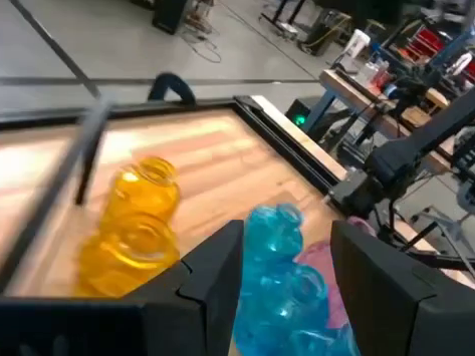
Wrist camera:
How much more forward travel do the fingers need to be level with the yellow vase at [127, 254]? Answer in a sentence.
I'd say 0.082 m.

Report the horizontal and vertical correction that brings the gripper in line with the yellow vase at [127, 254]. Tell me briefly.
0.097 m left and 0.062 m down in the gripper frame.

